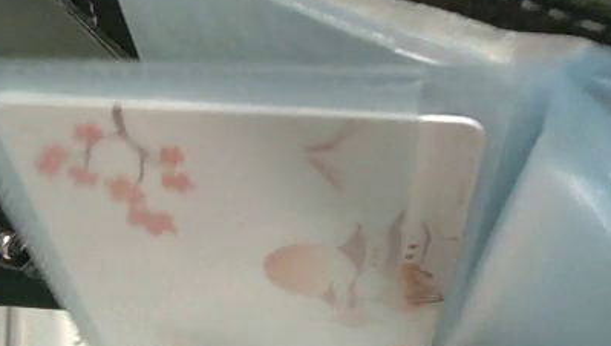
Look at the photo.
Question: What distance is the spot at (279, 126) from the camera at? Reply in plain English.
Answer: Along the camera's viewing axis, the spot at (279, 126) is 7.7 cm out.

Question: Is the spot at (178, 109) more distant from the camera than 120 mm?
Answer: No

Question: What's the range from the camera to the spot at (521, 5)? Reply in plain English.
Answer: From the lens, the spot at (521, 5) is about 6.9 cm away.

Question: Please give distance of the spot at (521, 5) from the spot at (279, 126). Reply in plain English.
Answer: The straight-line distance between the spot at (521, 5) and the spot at (279, 126) is 3.0 cm.

